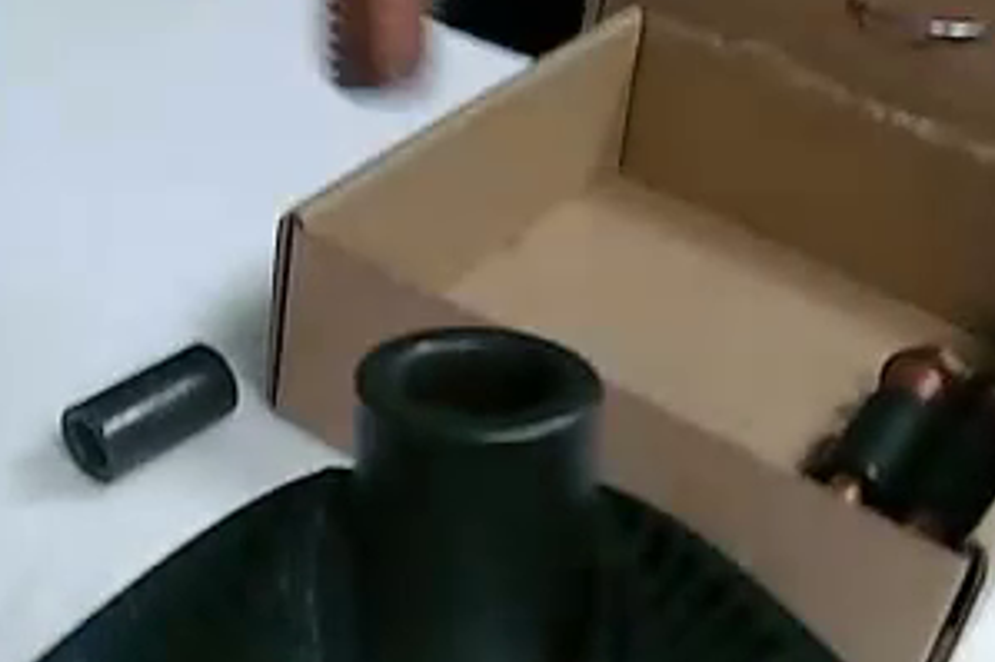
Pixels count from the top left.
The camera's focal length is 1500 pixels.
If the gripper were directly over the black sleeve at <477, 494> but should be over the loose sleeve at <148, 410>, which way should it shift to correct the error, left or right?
left

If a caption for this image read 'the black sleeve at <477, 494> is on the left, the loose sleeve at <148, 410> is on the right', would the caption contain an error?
yes

